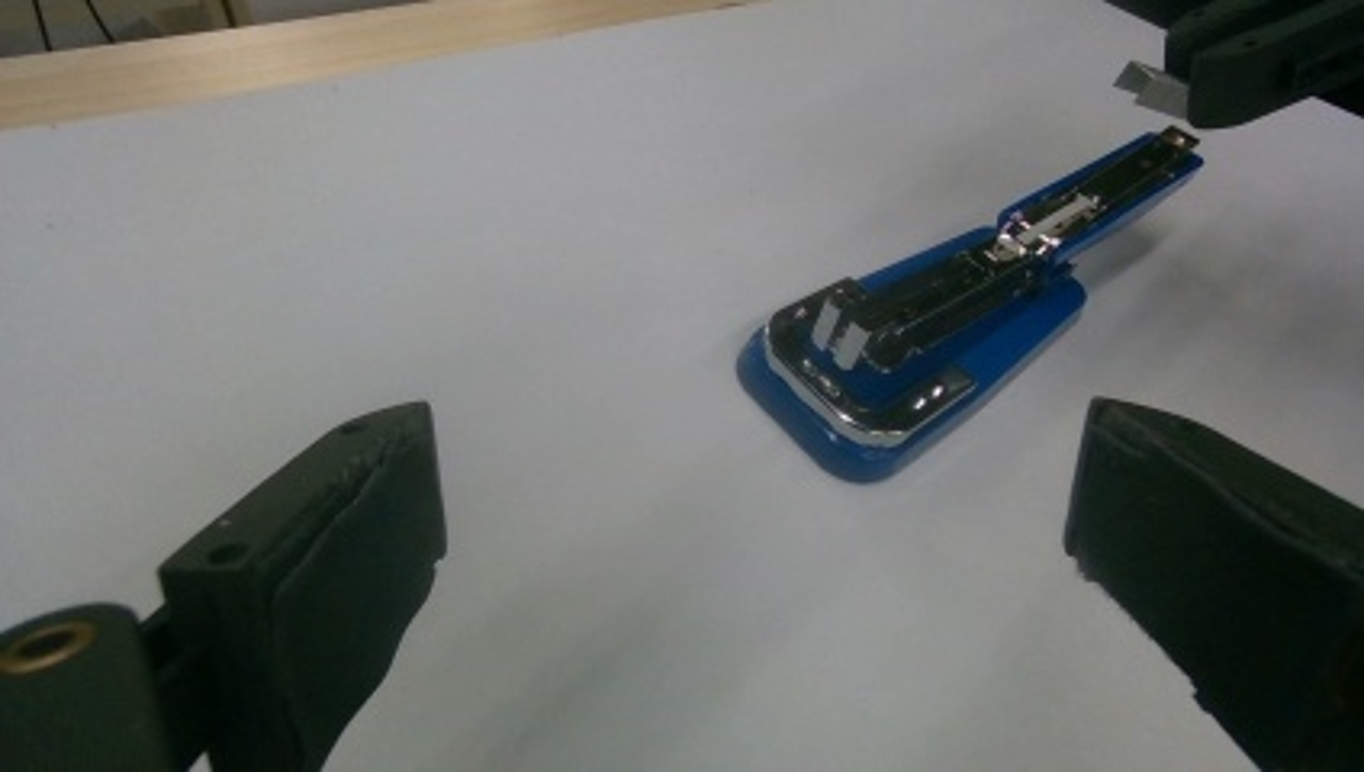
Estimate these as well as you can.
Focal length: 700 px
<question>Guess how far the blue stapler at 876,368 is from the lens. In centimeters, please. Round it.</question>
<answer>19 centimeters</answer>
